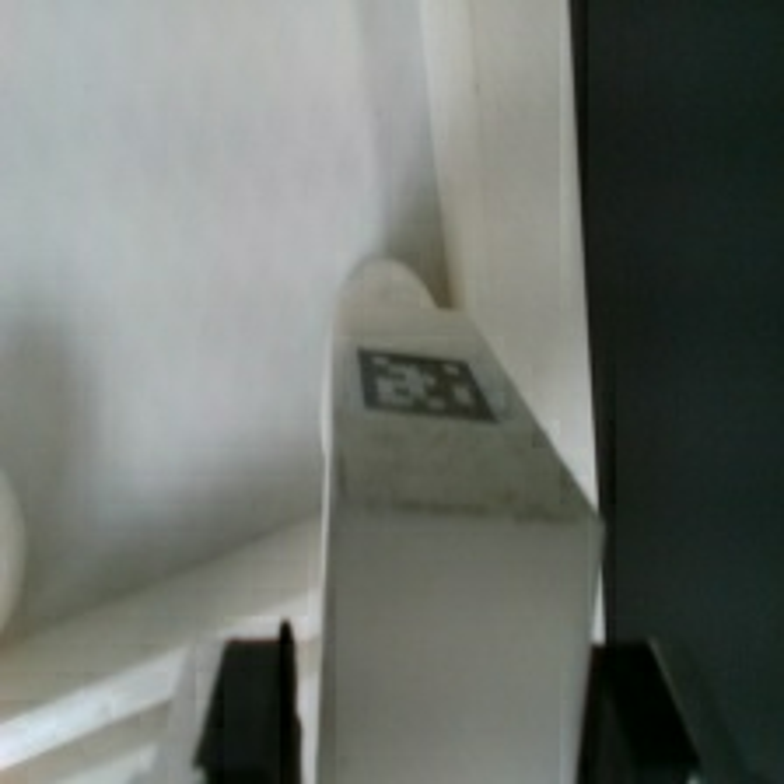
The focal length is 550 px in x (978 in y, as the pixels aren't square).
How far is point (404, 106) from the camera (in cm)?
13.9
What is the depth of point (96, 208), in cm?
13.6
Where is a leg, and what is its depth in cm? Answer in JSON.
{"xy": [449, 526], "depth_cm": 6.1}
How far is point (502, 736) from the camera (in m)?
0.067
